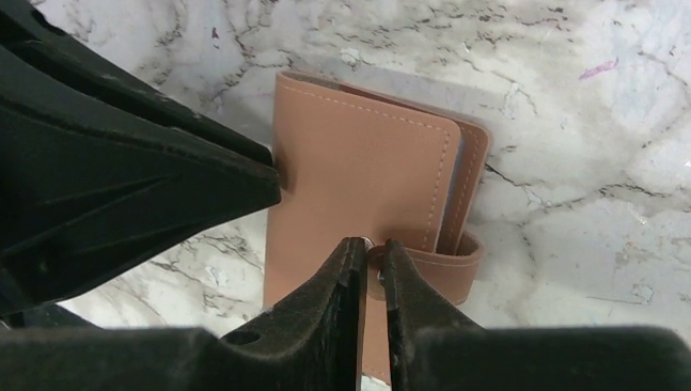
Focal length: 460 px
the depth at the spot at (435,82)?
155 millimeters
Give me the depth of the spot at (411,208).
150 millimeters
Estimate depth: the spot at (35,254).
138 millimeters
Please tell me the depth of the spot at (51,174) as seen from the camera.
129 millimeters
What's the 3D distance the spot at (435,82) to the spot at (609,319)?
104 millimeters
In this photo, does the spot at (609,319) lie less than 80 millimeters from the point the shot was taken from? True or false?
false
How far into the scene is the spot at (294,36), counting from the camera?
175 millimeters
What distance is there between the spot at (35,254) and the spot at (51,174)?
26 millimeters
